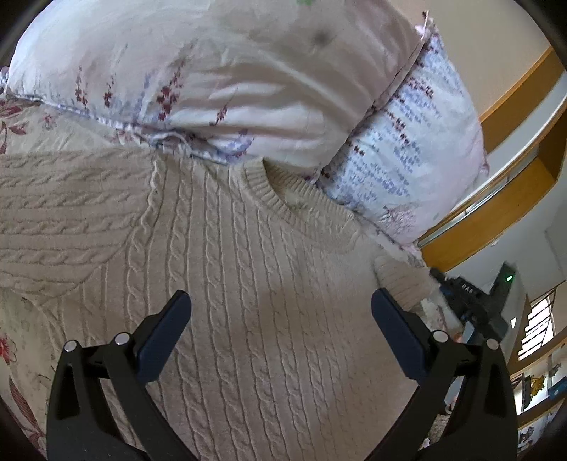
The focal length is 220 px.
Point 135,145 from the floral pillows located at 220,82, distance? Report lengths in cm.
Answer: ~10.5 cm
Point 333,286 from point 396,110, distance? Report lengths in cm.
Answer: ~29.0 cm
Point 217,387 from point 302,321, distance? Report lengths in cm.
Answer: ~10.1 cm
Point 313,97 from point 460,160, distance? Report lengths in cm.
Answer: ~37.6 cm
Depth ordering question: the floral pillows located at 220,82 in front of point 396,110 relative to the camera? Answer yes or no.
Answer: Yes
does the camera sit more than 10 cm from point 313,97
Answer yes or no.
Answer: Yes
